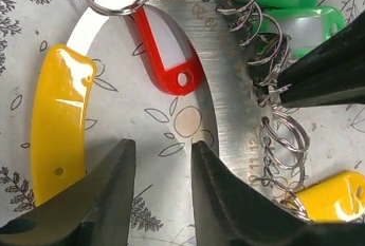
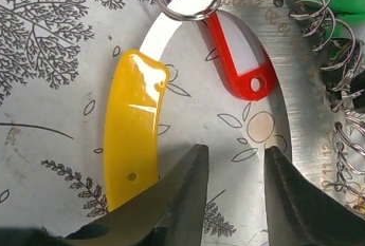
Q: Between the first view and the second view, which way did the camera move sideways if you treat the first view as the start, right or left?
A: left
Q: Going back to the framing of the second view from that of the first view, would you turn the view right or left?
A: left
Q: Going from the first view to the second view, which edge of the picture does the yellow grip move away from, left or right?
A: left
